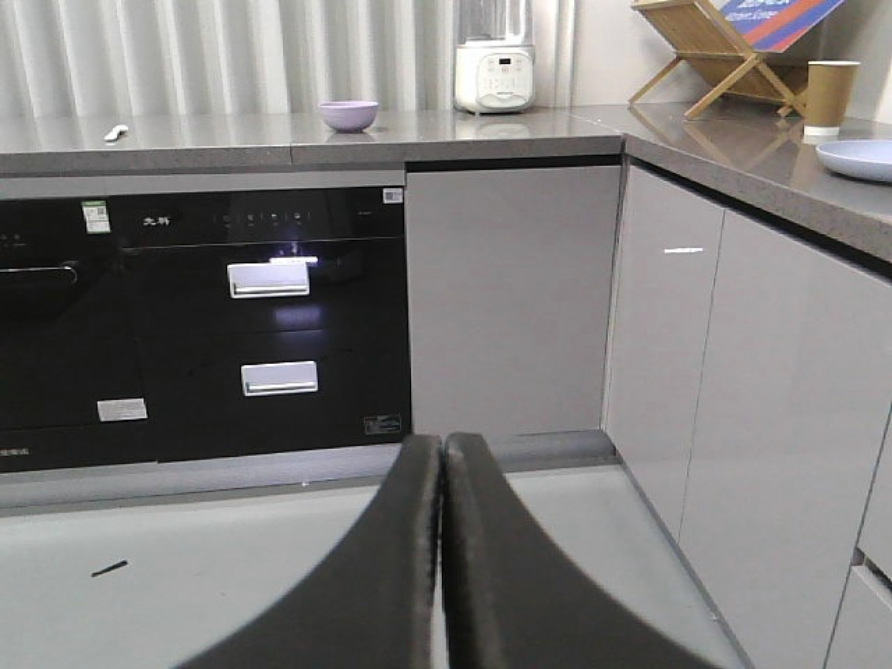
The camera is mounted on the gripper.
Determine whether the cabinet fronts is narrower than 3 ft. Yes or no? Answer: yes
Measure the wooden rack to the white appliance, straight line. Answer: 1.7 ft
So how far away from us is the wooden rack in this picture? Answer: 5.8 ft
